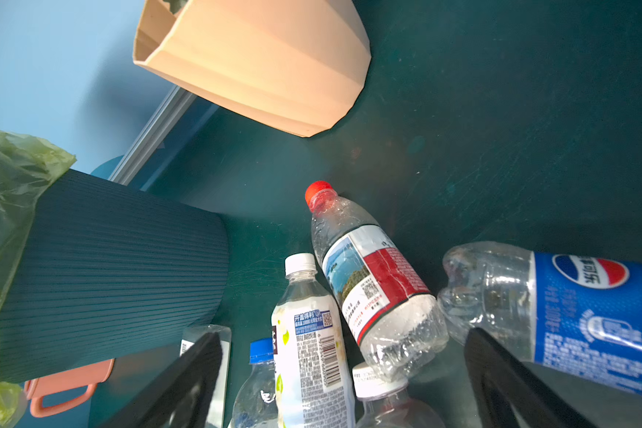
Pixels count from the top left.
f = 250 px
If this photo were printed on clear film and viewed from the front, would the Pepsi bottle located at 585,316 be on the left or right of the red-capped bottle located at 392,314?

Right.

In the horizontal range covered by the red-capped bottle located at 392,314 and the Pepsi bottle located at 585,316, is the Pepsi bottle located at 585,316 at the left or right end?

Right.

